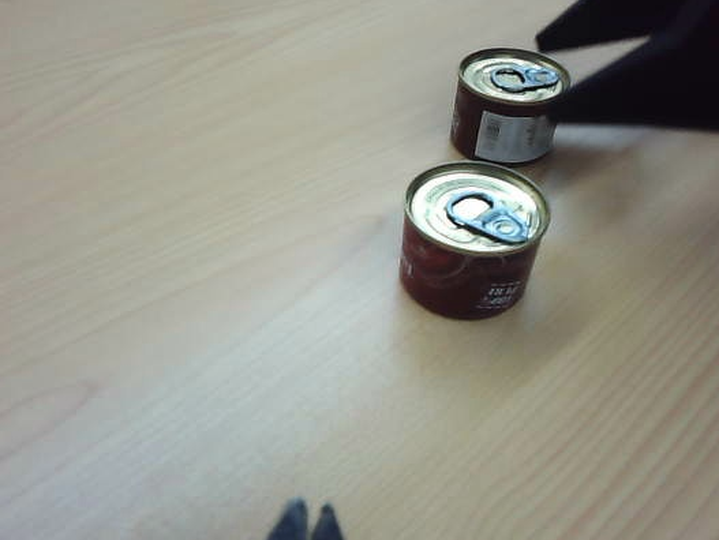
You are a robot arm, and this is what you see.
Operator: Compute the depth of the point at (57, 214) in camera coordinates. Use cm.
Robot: About 28.7 centimetres.
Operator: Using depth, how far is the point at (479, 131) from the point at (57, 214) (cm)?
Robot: Best guess: 20.4 centimetres.
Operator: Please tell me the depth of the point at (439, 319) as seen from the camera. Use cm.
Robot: The camera is 24.5 centimetres from the point at (439, 319).
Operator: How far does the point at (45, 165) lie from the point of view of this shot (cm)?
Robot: 31.4 centimetres.
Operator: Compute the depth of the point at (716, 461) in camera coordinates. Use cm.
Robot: The depth is 20.3 centimetres.
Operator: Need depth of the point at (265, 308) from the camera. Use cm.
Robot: It's 24.8 centimetres away.
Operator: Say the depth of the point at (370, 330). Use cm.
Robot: Roughly 24.0 centimetres.
